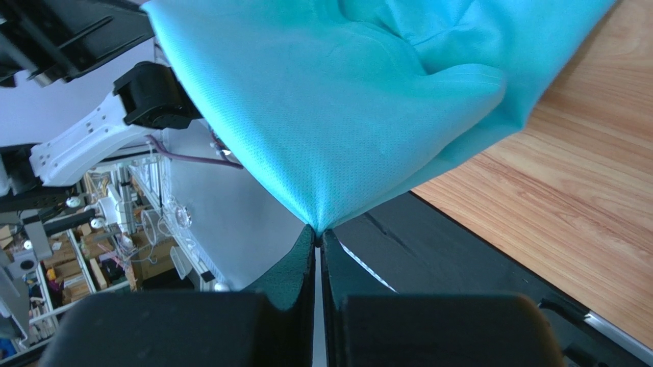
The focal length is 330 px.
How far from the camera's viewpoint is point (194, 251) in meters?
0.93

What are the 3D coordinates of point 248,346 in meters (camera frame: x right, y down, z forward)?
(-0.007, 0.015, 0.030)

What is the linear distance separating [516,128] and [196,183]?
692 mm

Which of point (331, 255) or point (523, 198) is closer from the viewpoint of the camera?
point (331, 255)

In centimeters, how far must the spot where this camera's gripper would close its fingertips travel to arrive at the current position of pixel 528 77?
17.6

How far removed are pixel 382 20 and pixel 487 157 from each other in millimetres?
140

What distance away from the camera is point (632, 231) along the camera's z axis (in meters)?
0.21

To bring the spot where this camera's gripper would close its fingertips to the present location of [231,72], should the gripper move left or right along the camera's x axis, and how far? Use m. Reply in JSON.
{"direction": "left", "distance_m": 0.048}

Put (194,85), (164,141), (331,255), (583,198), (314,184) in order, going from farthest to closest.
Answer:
(164,141) → (583,198) → (194,85) → (314,184) → (331,255)

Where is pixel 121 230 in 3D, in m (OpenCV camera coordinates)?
(-0.826, 0.198, 1.341)

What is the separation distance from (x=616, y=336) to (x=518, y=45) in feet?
0.70

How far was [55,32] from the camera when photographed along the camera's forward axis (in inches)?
9.67

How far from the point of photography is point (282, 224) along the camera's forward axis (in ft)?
1.72

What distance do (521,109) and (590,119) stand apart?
0.04 meters

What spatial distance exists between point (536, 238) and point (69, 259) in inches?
166.64

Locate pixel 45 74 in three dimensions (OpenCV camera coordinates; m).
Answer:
(-0.212, -0.083, 0.249)

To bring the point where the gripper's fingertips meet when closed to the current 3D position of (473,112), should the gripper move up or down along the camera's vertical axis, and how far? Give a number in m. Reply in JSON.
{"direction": "up", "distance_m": 0.057}

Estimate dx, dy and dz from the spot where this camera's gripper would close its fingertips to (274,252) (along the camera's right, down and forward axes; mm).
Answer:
(-83, 104, 423)

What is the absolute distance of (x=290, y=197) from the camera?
137 mm

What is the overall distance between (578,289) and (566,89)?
146 mm

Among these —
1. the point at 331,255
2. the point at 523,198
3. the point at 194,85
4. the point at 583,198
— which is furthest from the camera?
the point at 523,198

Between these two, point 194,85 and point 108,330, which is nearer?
point 108,330

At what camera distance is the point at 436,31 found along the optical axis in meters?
0.24

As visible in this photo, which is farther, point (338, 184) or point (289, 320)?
point (338, 184)

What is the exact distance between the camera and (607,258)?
0.734 feet

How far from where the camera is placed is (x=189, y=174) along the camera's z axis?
789 millimetres

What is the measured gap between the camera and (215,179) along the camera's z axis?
2.237ft
